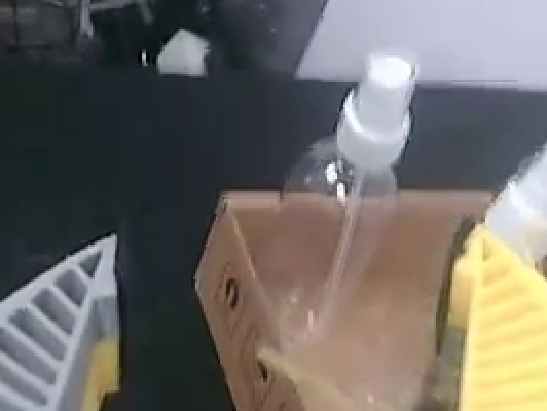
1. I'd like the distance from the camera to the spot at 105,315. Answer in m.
roughly 0.121 m
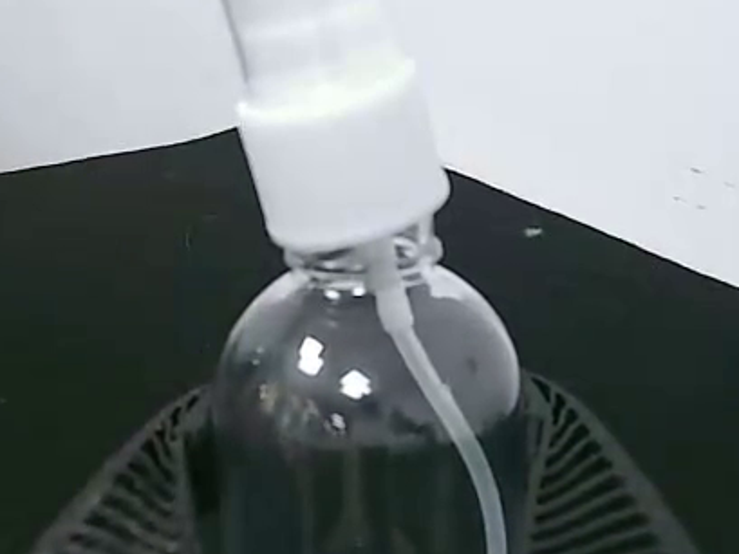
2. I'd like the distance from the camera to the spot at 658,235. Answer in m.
roughly 0.418 m
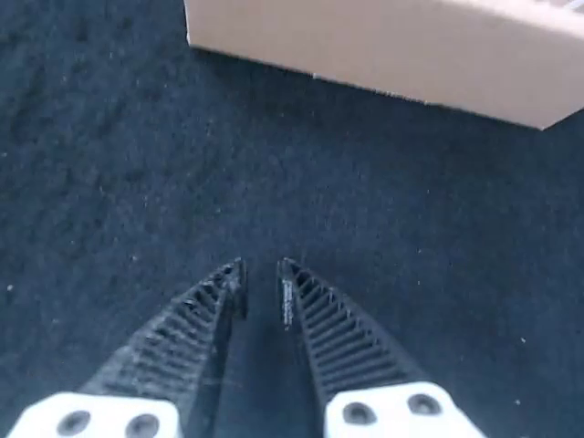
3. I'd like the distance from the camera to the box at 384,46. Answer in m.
roughly 0.165 m
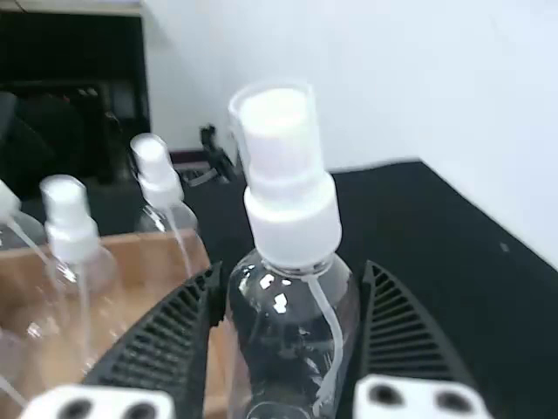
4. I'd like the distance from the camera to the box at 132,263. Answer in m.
roughly 0.340 m
